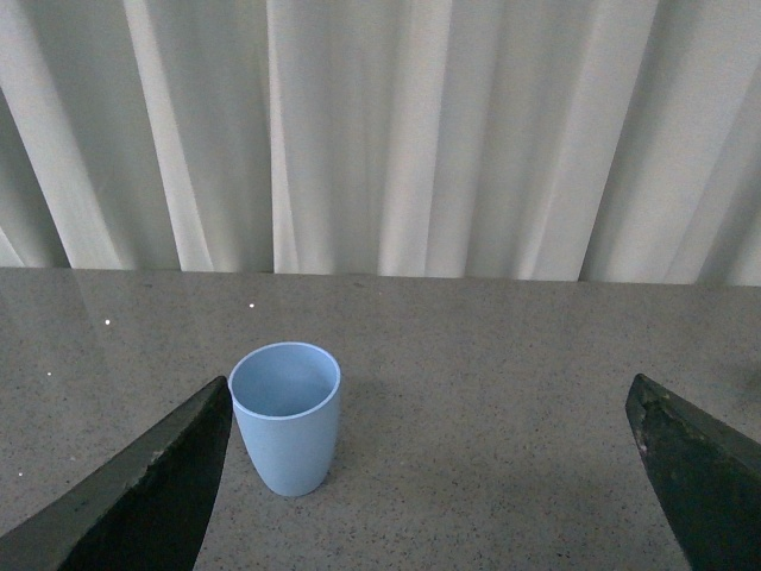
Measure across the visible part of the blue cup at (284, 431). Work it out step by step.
Actual size ~ 11.9 cm
Endpoints: (284, 343), (284, 495)
Size in the image = 495 - 343 = 152 px
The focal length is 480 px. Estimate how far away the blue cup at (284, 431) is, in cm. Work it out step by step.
Depth = focal length * actual size / size in the image = 480 * 11.9 / 152 = 37.6 cm
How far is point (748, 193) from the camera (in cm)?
61.7
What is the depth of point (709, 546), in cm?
7.8
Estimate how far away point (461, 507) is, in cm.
37.1
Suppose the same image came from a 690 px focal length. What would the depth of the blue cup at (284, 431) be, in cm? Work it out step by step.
Depth = focal length * actual size / size in the image = 690 * 11.9 / 152 = 54.0 cm
